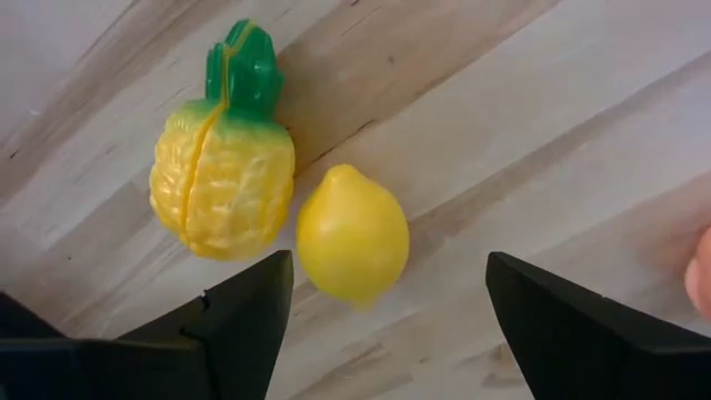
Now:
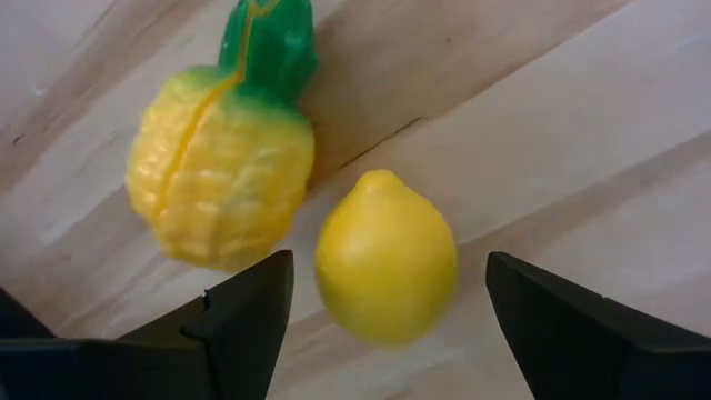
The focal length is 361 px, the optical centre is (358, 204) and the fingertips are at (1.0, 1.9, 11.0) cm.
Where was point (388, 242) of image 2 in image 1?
[351, 222]
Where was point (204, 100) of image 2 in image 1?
[203, 127]
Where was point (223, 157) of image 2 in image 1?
[226, 168]
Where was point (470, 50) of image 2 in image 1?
[409, 65]
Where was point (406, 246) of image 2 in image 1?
[365, 223]
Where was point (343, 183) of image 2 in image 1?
[317, 175]
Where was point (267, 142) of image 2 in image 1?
[256, 151]
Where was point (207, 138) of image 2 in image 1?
[211, 156]
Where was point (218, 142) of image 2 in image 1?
[220, 158]
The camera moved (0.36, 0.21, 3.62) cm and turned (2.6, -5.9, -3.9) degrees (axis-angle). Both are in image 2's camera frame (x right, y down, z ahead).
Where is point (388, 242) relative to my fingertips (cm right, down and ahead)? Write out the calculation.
Match in image 1: (351, 222)
Lens distortion: small
Corrected for the turn = (351, 222) rotated by (-2.6, 5.9, 3.9) degrees = (386, 239)
Parallax in y = 239 − 242 = -3 px, too small to triangulate
Depth by eye ≈ 11.3 cm
Right of the camera = (x − centre x) × depth ÷ focal length = (388 − 358) × 11.3 ÷ 361 = 0.9 cm
Down from the camera = (y − centre y) × depth ÷ focal length = (242 − 204) × 11.3 ÷ 361 = 1.2 cm
Offset = (right, down, depth) − fingertips = (0.9, 1.2, 11.3) − (1.0, 1.9, 11.0) = (-0.1, -0.7, 0.3) cm
Would closing now pinch that exact spot? maybe
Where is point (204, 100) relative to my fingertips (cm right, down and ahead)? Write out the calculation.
Match in image 1: (203, 127)
Lens distortion: small
Corrected for the turn = (203, 127) rotated by (-2.6, 5.9, 3.9) degrees = (251, 138)
Parallax in x = 251 − 204 = 47 px
Pixels from centre = 251 − 358 = -107 px
Depth = (focal length × move right − pixels from centre × move ahead) ÷ parallax = (361 × 0.36 − (-107) × 3.62) ÷ 47 = (129.96 − (-387.34)) ÷ 47 = 517.3 ÷ 47 = 11.0 cm
Right of the camera = (x − centre x) × depth ÷ focal length = (204 − 358) × 11.0 ÷ 361 = -4.7 cm
Down from the camera = (y − centre y) × depth ÷ focal length = (100 − 204) × 11.0 ÷ 361 = -3.2 cm
Offset = (right, down, depth) − fingertips = (-4.7, -3.2, 11.0) − (1.0, 1.9, 11.0) = (-5.7, -5.1, 0.0) cm
Would closing now pinch that exact spot? no
